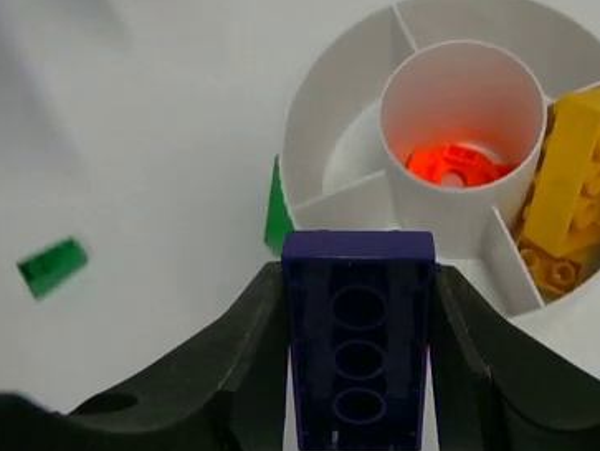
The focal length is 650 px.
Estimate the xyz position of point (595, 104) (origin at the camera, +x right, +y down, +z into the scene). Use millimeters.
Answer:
(107, -43, 222)

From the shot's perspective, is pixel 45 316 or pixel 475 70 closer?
pixel 475 70

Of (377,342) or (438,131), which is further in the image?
(438,131)

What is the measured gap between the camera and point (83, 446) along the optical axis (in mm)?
45

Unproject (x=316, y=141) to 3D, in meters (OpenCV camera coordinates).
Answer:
(0.008, -0.039, 0.302)

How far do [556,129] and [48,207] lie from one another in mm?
292

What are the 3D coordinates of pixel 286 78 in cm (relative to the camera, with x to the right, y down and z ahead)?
(-0.7, -8.8, 38.9)

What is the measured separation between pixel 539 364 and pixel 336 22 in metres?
0.340

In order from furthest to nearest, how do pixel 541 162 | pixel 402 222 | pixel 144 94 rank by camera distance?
1. pixel 144 94
2. pixel 402 222
3. pixel 541 162

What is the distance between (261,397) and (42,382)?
0.975ft

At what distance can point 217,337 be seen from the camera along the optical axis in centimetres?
10.3

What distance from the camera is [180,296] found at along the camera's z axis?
36.0 centimetres

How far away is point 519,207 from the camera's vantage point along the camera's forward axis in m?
0.256

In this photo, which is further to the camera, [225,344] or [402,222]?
[402,222]

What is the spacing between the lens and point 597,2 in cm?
35.8

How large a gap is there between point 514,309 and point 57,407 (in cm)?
24.1

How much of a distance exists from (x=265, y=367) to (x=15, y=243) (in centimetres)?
32.9

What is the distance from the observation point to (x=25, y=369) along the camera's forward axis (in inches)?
14.46

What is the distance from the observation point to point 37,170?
0.406 metres

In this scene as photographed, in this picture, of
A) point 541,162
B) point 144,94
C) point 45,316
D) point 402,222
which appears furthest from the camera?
point 144,94

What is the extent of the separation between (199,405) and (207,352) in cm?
2.2

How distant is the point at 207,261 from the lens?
36.3cm

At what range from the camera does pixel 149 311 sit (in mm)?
362
